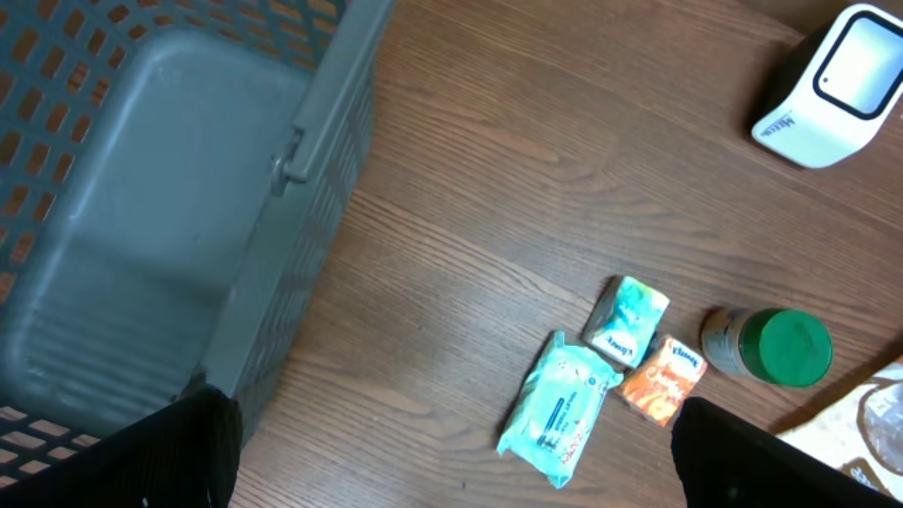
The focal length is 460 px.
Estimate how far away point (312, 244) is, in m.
0.33
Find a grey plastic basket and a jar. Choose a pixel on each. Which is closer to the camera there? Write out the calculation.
Grey plastic basket: pixel (186, 105), depth ≈ 42.4 cm
Jar: pixel (766, 345), depth ≈ 38.1 cm
Comparison: 38.1 < 42.4
Answer: jar
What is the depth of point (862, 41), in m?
0.42
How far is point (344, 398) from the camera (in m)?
0.43
